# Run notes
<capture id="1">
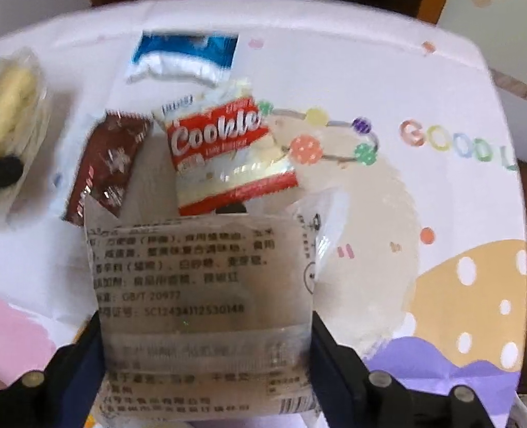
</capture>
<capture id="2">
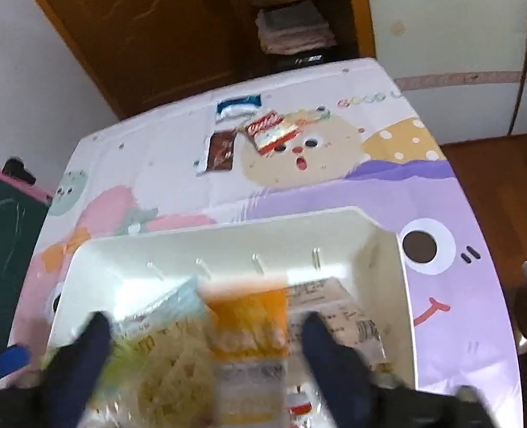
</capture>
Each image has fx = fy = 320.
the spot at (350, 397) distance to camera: 0.07 m
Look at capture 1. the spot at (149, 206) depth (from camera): 0.18 m
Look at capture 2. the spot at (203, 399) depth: 0.20 m
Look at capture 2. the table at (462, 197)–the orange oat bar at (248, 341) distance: 0.29 m
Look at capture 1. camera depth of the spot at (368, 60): 0.22 m
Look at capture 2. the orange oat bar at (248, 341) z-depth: 0.22 m
